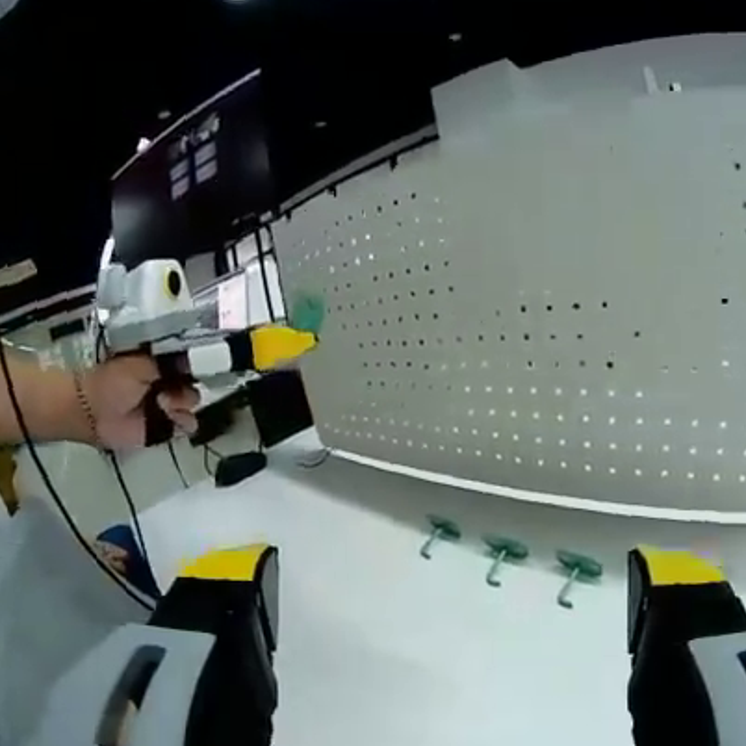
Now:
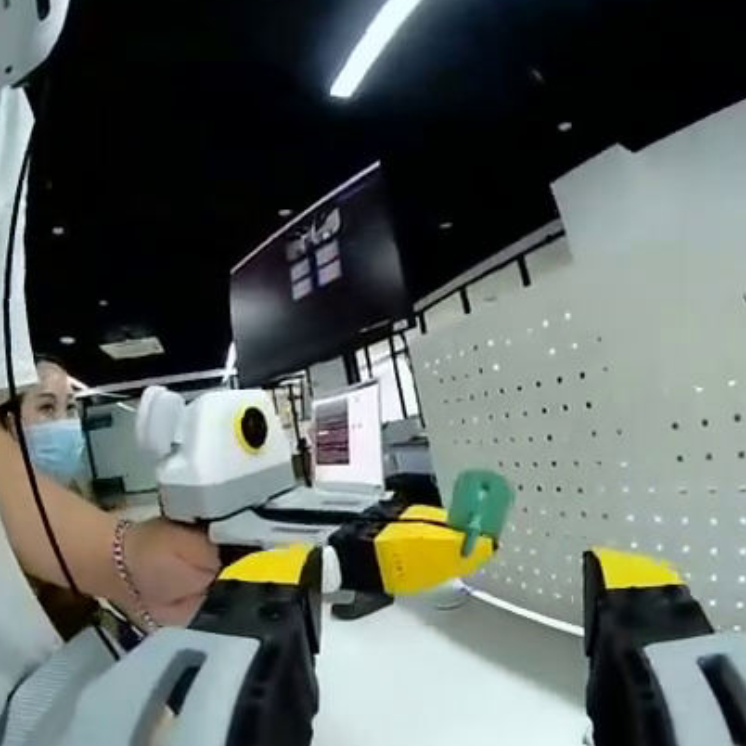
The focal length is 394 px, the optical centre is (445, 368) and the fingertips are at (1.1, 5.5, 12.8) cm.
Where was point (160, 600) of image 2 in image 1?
[117, 414]
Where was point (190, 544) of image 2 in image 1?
[137, 365]
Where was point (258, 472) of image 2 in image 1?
[177, 312]
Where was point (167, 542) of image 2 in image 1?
[119, 369]
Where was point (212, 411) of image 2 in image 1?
[150, 272]
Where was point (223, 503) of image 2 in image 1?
[158, 331]
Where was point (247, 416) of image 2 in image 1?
[171, 275]
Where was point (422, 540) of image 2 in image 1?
[277, 331]
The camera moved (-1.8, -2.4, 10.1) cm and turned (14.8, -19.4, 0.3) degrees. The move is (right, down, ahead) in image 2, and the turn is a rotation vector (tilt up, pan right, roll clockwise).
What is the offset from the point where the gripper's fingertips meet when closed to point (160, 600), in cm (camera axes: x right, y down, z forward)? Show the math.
Same point in image 1: (117, 414)
Lens distortion: too large to triangulate
Depth ~ 14.6 cm
Right of the camera ~ -15.9 cm
Down from the camera ~ 12.9 cm
From the fingertips = (right, down, depth) - fingertips = (-15.9, 12.9, 14.6) - (1.1, 5.5, 12.8) = (-17.0, 7.4, 1.8) cm
Would closing now pinch that exact spot? no
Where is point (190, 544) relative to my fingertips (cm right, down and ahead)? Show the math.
Same point in image 1: (137, 365)
Lens distortion: too large to triangulate
Depth ~ 15.4 cm
Right of the camera ~ -13.0 cm
Down from the camera ~ 9.0 cm
From the fingertips = (right, down, depth) - fingertips = (-13.0, 9.0, 15.4) - (1.1, 5.5, 12.8) = (-14.1, 3.5, 2.6) cm
Would closing now pinch that exact spot? no
